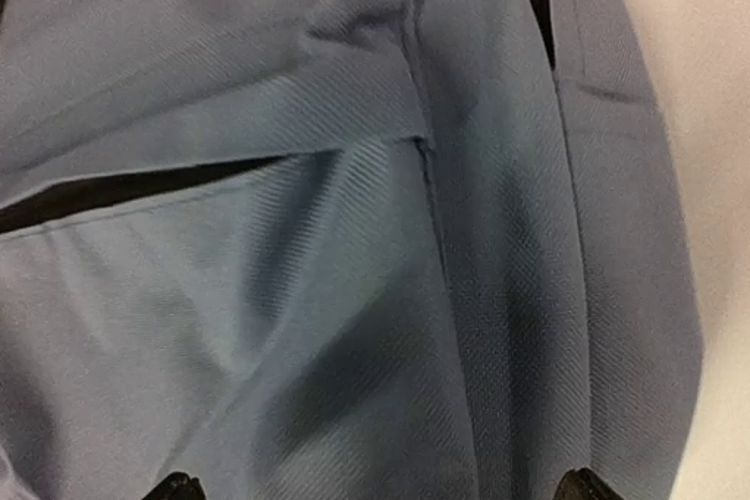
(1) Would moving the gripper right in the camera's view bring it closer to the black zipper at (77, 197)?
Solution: No.
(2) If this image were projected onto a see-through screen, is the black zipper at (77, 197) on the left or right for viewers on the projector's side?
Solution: Left.
